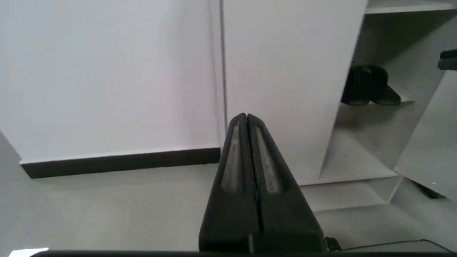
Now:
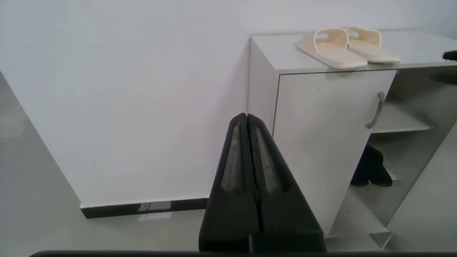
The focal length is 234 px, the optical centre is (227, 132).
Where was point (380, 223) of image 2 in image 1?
[384, 165]
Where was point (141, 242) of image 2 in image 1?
[93, 200]
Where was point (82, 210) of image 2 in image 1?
[23, 167]
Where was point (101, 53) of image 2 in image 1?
out of view
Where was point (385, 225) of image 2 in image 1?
[392, 168]
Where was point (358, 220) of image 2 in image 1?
[357, 163]
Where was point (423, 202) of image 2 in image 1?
[440, 123]
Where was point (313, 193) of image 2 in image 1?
[296, 109]
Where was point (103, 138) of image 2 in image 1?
[31, 61]
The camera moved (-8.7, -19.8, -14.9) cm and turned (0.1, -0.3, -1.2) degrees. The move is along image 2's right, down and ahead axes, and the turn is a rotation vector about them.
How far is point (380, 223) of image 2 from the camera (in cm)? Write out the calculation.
Same point in image 1: (384, 165)
Lens distortion: small
With the camera's turn undone = (384, 165) rotated by (-0.1, 0.3, 1.2) degrees = (385, 169)
Shift in y = 169 - 223 = -54 px
Pixels from centre = 169 - 132 = 37 px
Depth = (focal length × move down - pixels from centre × move ahead) / shift = (234 × (-19.8) - 37 × (-14.9)) / (-54) = (-4633.2 - (-551.3)) / (-54) = -4081.9 / (-54) = 75.6 cm
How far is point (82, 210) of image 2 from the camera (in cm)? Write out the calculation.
Same point in image 1: (23, 167)
Lens distortion: small
With the camera's turn undone = (23, 167) rotated by (-0.1, 0.3, 1.2) degrees = (24, 163)
Shift in x = 24 - 82 = -58 px
Pixels from centre = 24 - 227 = -203 px
Depth = (focal length × move right - pixels from centre × move ahead) / shift = (234 × (-8.7) - (-203) × (-14.9)) / (-58) = (-2035.8 - 3024.7) / (-58) = -5060.5 / (-58) = 87.2 cm
